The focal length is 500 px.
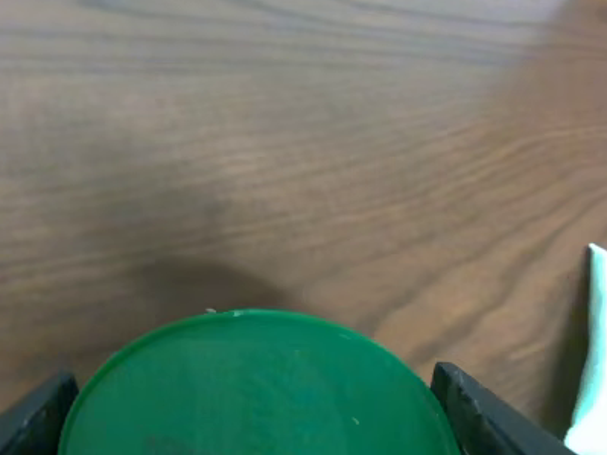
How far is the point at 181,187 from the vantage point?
0.216 m

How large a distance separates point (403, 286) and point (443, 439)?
15.2 cm

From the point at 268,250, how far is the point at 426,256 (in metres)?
0.079

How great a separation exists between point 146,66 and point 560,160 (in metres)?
0.260

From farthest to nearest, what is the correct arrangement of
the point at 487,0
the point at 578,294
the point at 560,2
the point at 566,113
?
1. the point at 560,2
2. the point at 487,0
3. the point at 566,113
4. the point at 578,294

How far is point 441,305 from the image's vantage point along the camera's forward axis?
228 mm

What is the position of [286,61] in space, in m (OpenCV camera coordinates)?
(-0.011, -0.100, 0.299)

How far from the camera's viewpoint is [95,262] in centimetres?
18.1

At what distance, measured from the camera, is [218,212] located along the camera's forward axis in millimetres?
216

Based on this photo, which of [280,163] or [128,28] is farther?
[128,28]

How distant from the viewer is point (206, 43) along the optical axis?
0.284 m

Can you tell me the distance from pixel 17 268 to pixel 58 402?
116mm

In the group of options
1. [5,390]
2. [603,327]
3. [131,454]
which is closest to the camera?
[131,454]

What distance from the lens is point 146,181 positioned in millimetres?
212

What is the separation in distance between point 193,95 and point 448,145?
0.151 metres

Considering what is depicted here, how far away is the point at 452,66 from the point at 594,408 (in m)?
0.244

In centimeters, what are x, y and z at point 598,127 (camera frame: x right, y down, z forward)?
(20.8, -7.1, 37.5)

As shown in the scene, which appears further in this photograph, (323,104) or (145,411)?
(323,104)

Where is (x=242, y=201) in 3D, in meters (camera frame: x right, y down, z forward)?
(-0.028, -0.012, 0.224)

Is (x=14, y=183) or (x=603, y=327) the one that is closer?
(x=14, y=183)

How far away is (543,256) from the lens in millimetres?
271

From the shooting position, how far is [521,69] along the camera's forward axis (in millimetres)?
390

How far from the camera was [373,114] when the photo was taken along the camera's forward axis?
11.66 inches
